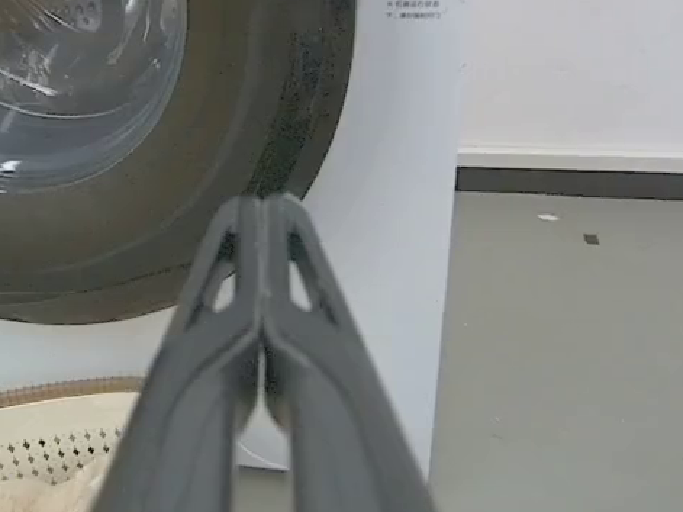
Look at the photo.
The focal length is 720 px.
Q1. How far off is the point at (52,112) from whoever took this picture? Roughly is fine. Don't use digits.
A1. fifty centimetres

Q2. Tell me the distance from the viewpoint to the point at (334,174). Roughly is fine. Don't use digits.
A2. forty-six centimetres

Q3. Need depth of the point at (547,0) from the camera. Roughly is fine. Don't use digits.
A3. eighty-seven centimetres

Q4. Work out how far the point at (470,459) is from the camera's viewpoint. Roughly is fine. Don't use digits.
A4. seventy-one centimetres

